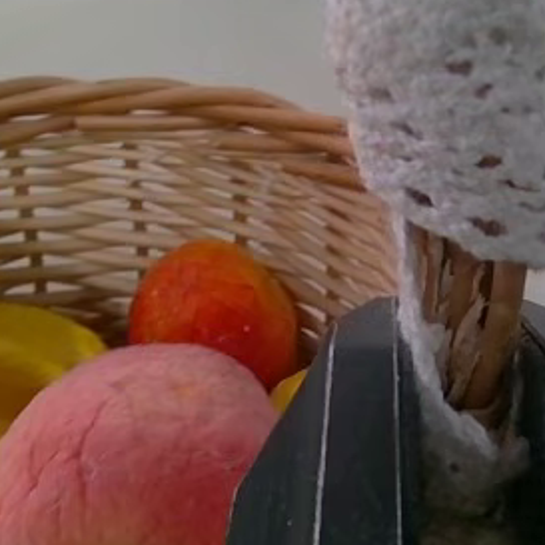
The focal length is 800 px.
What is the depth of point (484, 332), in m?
0.070
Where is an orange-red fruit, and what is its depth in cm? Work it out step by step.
Pixel: (206, 296)
Edges: (143, 279), (296, 331)
Span in the image = √((296 − 143)² + (331 − 279)²) = 162 px
Actual span ≈ 4.4 cm
Depth = focal length × actual span / span in the image = 800 × 4.4 / 162 = 21.7 cm
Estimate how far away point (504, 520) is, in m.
0.077
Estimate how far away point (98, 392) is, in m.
0.149
